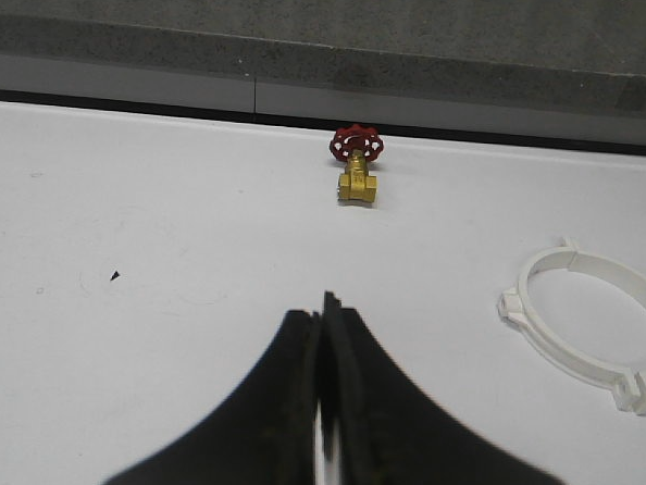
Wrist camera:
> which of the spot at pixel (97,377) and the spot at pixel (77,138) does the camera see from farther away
The spot at pixel (77,138)
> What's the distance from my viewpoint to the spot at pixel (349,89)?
Around 0.545 meters
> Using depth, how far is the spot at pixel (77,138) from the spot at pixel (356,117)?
Around 0.284 meters
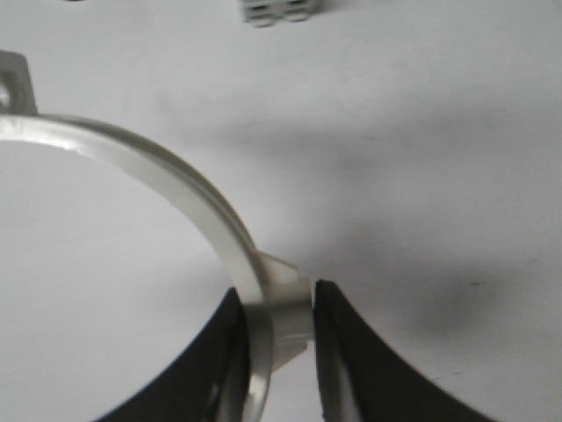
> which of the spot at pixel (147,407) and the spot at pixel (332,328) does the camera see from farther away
The spot at pixel (332,328)
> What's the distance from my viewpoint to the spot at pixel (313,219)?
Around 0.224 meters
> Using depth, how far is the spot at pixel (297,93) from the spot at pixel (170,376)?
Around 0.171 meters
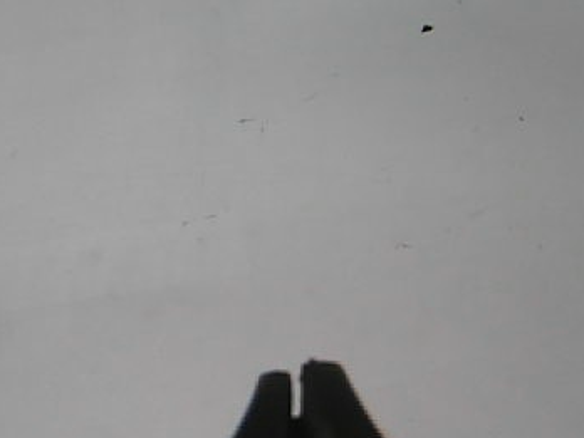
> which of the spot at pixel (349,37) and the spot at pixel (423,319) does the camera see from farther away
The spot at pixel (349,37)
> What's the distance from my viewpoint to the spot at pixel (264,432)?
Around 0.094 meters
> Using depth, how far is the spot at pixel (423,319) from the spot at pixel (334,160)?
Around 0.082 meters
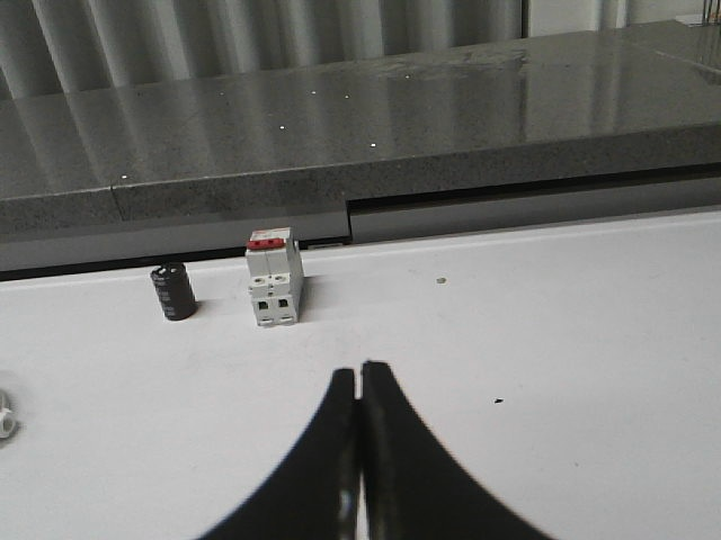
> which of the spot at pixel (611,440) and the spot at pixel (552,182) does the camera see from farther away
The spot at pixel (552,182)
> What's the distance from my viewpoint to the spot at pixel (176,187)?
Around 0.543 meters
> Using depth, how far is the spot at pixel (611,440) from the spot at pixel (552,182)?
Around 0.309 meters
